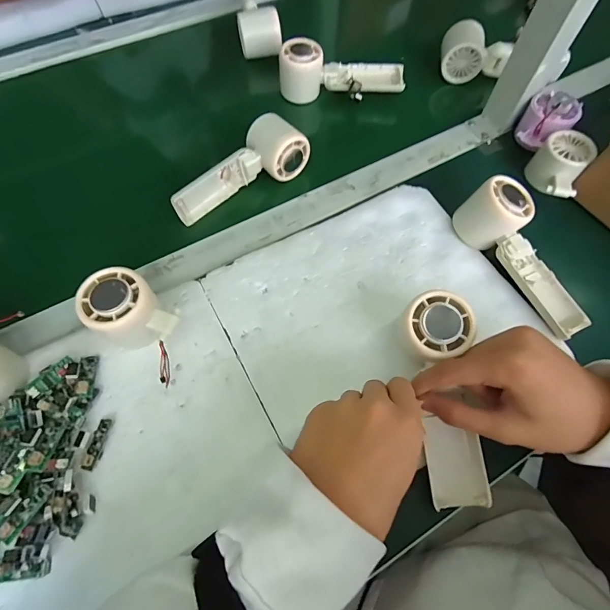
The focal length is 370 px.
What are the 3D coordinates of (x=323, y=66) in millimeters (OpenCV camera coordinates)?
(24, -313, 480)

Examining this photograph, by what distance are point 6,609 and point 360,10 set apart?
996 mm

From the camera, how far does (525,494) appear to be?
0.416 m

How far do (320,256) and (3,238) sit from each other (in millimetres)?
907

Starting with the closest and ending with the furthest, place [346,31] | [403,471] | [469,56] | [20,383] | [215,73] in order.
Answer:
[403,471]
[20,383]
[469,56]
[215,73]
[346,31]

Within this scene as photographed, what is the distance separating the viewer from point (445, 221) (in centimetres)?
39.8

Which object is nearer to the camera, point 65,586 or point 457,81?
point 65,586

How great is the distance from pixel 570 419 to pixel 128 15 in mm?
775

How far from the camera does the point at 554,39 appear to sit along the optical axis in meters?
0.376

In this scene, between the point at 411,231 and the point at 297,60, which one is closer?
the point at 411,231

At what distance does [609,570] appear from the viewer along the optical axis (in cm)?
41.7

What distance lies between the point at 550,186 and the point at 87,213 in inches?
31.93

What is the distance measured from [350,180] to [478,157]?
0.166 meters

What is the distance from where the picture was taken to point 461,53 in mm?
491

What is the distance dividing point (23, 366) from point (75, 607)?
0.623ft

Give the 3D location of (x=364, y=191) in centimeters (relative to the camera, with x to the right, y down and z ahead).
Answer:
(7.1, -13.5, 43.6)

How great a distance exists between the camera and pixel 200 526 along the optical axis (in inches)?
10.46

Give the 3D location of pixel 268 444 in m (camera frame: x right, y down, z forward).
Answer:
(-0.030, 0.115, 0.301)

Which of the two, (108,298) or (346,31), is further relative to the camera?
(346,31)

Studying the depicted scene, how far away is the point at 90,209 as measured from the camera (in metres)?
0.763

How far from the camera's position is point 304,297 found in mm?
358

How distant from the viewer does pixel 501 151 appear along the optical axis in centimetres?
46.3

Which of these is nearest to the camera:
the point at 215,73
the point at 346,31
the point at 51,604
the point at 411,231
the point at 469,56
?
the point at 51,604
